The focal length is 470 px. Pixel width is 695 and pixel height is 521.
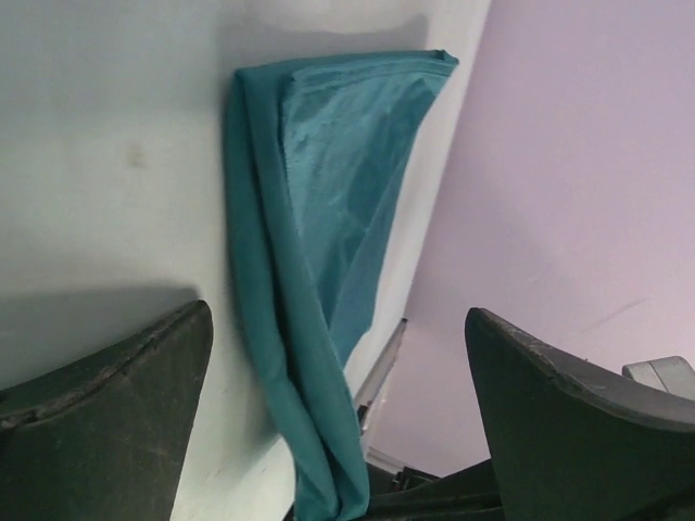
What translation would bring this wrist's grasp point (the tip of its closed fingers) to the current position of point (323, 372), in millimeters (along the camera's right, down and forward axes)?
(-5, 24, 27)

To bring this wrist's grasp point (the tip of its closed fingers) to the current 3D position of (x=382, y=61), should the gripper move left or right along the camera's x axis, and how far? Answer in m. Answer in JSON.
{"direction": "right", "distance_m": 0.020}

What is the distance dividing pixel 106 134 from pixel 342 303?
237mm

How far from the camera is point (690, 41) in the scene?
0.535 metres

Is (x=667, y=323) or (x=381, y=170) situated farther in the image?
(x=667, y=323)

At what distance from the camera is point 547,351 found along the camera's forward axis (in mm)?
105

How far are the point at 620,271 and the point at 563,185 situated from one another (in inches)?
5.68

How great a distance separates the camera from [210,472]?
20.2cm

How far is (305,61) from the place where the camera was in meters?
0.158

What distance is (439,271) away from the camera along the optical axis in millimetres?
729

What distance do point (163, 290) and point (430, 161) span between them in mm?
418

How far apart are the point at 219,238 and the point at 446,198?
57.2 cm

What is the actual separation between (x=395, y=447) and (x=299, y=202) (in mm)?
776

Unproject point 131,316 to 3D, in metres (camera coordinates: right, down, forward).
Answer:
(-0.056, 0.015, 0.120)

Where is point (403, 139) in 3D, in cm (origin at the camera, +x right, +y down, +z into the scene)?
(3.5, -7.6, 29.3)

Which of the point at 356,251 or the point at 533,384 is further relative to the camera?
the point at 356,251

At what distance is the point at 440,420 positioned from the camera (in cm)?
81.4

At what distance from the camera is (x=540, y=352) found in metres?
0.103

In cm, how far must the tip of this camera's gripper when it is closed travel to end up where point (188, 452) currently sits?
8.3

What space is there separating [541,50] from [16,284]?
646 millimetres

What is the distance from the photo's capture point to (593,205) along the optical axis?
2.045 feet

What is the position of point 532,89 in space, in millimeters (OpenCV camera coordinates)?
(239, -221, 604)

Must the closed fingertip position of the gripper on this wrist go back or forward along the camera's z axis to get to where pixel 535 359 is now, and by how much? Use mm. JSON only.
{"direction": "back", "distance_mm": 51}

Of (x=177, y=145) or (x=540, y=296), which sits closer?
(x=177, y=145)

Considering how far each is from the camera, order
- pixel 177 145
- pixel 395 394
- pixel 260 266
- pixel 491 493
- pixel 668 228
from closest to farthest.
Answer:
pixel 177 145 < pixel 260 266 < pixel 491 493 < pixel 668 228 < pixel 395 394

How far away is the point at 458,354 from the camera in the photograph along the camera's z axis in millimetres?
766

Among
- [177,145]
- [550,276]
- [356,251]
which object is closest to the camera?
[177,145]
